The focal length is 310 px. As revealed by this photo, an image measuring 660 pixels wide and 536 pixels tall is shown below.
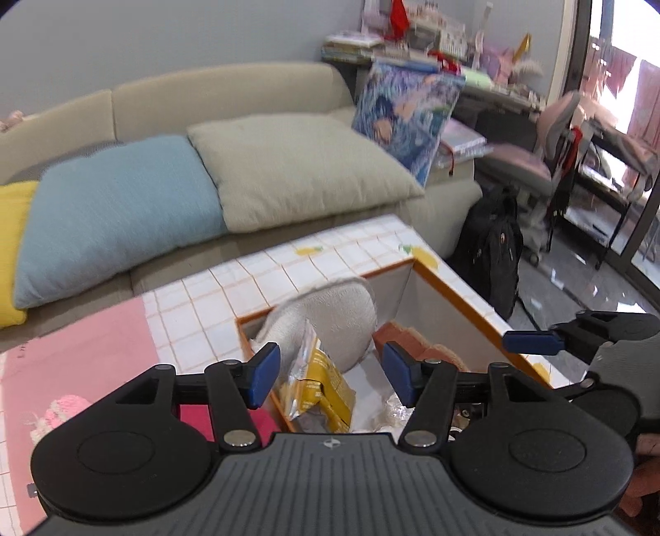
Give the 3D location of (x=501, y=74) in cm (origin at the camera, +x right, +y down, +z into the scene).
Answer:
(108.8, -128.4, 142.7)

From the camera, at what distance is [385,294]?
363 mm

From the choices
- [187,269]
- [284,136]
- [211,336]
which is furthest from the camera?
[284,136]

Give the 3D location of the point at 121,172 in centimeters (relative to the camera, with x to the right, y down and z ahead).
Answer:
(-40.9, -20.0, 47.0)

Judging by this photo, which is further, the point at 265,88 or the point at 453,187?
the point at 265,88

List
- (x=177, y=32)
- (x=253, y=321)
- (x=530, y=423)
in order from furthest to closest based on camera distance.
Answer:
(x=177, y=32) → (x=253, y=321) → (x=530, y=423)

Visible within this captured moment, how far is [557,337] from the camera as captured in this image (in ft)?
0.565

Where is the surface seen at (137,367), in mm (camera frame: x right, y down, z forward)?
(-246, 117, 323)

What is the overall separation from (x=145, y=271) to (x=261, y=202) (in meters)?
0.239

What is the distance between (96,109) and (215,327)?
975 mm

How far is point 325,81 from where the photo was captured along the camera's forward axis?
1.149 metres

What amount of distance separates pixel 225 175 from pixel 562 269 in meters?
1.641

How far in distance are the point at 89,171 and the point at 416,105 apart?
808 millimetres

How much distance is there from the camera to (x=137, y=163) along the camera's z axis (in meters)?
0.499

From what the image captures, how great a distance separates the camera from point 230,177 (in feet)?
1.685

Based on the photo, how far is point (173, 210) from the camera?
45.0 centimetres

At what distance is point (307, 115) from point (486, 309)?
687mm

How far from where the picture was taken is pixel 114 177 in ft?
1.502

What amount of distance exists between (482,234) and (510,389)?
32.69 inches

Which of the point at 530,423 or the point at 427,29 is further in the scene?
the point at 427,29

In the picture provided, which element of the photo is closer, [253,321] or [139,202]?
[253,321]

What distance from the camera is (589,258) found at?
56.38 inches

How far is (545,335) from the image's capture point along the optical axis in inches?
6.99
